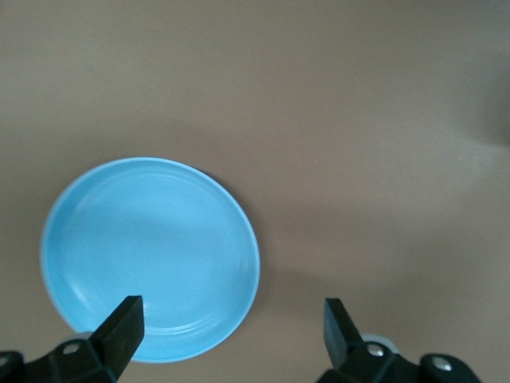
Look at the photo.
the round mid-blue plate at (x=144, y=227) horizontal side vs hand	left
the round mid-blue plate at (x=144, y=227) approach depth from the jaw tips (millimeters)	135
